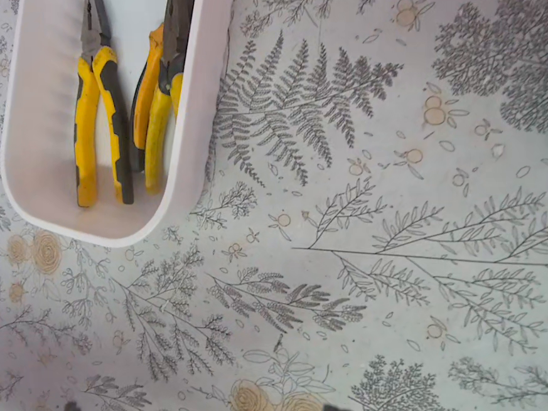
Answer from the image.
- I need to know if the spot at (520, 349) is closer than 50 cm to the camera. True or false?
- true
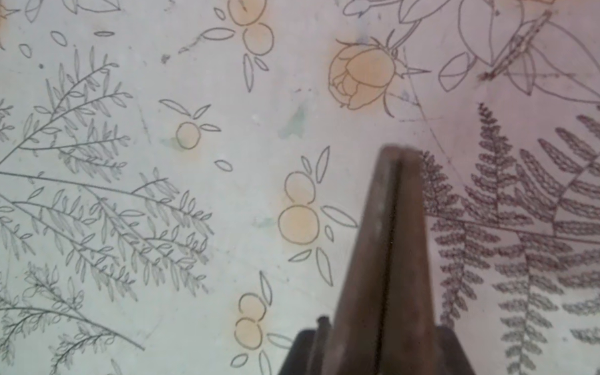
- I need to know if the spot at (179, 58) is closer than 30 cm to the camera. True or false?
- true
